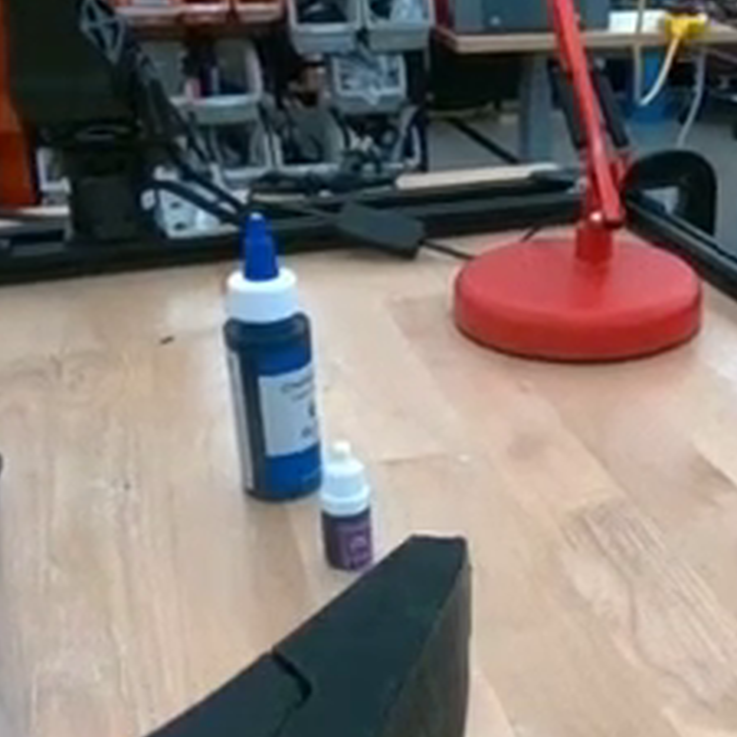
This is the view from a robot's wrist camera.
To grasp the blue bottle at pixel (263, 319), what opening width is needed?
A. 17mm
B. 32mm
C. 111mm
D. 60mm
B
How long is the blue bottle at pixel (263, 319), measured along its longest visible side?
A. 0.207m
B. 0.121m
B
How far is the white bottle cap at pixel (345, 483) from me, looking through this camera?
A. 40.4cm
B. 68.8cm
A
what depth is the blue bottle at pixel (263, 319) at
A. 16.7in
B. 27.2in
A
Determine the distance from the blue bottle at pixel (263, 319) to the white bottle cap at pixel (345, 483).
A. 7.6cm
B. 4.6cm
A
